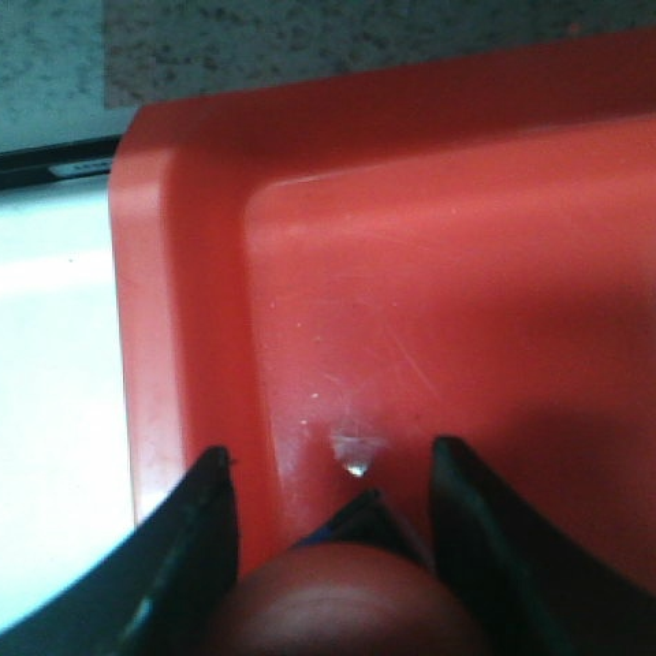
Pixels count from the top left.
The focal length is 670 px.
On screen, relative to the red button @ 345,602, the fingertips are higher.
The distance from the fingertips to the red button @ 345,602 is 3.1 centimeters.
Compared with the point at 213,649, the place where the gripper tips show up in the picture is higher.
